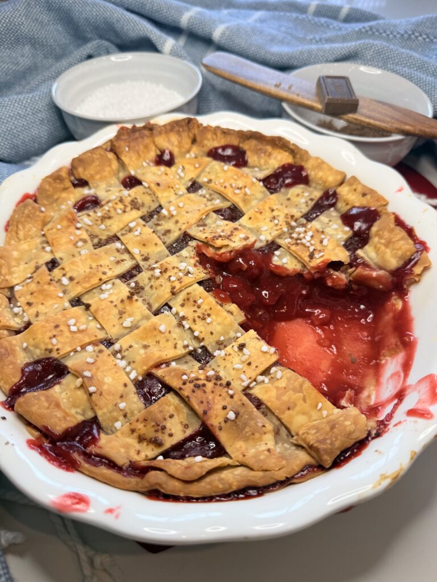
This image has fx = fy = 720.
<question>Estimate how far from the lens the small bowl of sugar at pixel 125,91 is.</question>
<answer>58 centimeters</answer>
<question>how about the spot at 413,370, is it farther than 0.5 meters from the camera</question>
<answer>no</answer>
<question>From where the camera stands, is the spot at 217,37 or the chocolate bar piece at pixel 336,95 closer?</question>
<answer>the chocolate bar piece at pixel 336,95</answer>
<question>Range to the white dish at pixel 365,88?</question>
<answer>56 centimeters</answer>
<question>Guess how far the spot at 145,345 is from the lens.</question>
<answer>41 centimeters</answer>
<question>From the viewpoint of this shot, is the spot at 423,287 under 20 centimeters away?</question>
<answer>no</answer>
